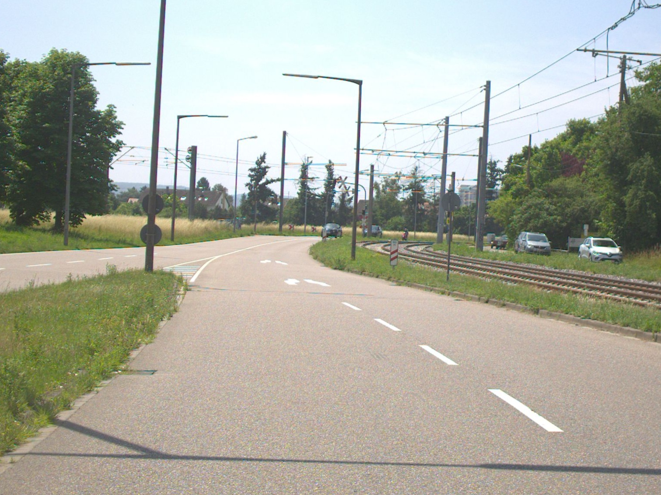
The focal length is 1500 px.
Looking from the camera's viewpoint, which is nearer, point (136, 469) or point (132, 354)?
point (136, 469)

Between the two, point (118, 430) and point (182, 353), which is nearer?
point (118, 430)

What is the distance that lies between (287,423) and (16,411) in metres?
2.26

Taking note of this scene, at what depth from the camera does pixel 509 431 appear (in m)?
11.5

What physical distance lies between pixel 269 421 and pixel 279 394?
2.00m

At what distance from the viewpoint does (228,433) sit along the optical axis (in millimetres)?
11046

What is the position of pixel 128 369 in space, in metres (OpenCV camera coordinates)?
(-2.16, 1.29, 16.05)

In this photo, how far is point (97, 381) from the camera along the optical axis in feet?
44.9

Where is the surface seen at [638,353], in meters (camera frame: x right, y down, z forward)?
(4.05, 1.39, 19.64)

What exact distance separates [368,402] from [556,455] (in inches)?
130

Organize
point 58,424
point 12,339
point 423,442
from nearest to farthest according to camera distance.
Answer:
1. point 423,442
2. point 58,424
3. point 12,339

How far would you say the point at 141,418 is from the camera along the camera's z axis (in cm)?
1189

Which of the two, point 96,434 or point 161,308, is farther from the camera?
point 161,308

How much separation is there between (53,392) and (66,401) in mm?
214

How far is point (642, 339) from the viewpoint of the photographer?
2251cm

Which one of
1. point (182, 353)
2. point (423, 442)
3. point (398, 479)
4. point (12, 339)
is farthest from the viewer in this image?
point (182, 353)

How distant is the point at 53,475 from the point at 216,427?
237 cm

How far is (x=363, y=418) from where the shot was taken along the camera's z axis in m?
12.1

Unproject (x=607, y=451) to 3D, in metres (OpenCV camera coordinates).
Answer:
(1.96, 1.44, 10.60)

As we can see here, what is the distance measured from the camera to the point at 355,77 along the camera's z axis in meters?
70.8

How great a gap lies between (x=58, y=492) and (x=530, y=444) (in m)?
3.77

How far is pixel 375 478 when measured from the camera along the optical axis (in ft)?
29.9

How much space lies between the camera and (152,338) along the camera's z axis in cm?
1933
